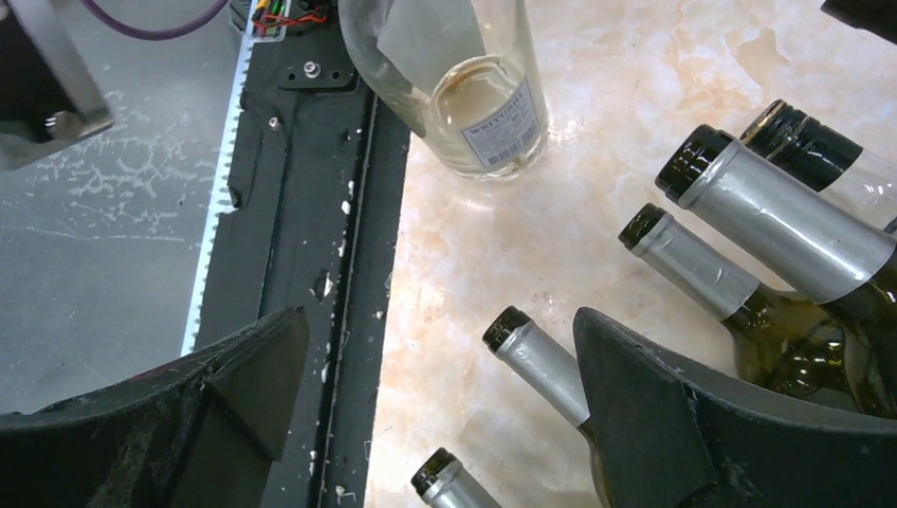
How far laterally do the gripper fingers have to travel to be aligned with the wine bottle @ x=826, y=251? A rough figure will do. right: 12cm
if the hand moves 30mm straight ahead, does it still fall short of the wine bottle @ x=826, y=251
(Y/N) N
